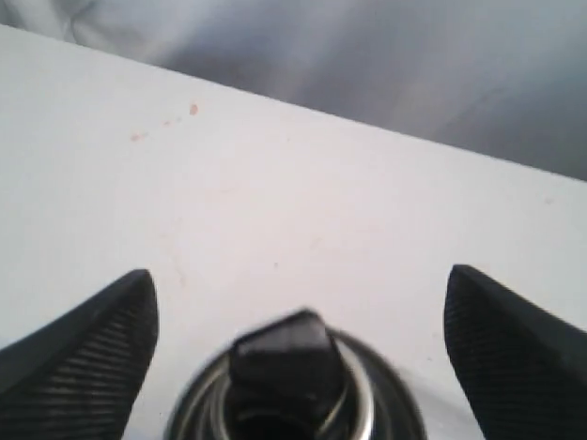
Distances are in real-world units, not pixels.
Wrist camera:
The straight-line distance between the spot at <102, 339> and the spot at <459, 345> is 3.2 inches.
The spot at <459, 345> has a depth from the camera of 4.5 inches.
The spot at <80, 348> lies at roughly 3.3 inches from the camera.
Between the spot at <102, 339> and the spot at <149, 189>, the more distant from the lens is the spot at <149, 189>.
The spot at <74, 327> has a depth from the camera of 3.5 inches.
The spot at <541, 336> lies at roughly 3.2 inches from the camera.
